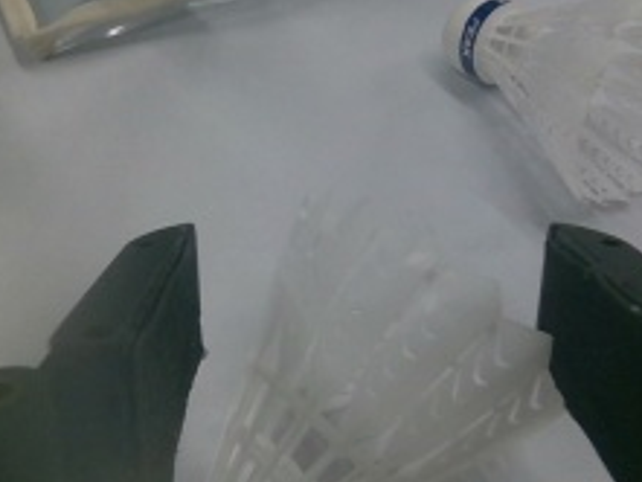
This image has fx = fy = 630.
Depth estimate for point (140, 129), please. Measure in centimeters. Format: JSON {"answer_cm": 19.8}
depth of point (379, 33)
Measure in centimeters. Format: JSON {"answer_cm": 22.7}
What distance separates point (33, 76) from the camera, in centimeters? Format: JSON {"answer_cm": 21.5}
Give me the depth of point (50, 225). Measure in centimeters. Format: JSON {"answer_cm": 17.5}
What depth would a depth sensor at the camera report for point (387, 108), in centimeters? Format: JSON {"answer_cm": 20.2}
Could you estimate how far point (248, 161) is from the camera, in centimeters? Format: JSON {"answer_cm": 18.9}
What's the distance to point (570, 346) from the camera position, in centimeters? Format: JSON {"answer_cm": 8.9}
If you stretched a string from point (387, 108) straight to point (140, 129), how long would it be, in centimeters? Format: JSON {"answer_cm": 7.9}
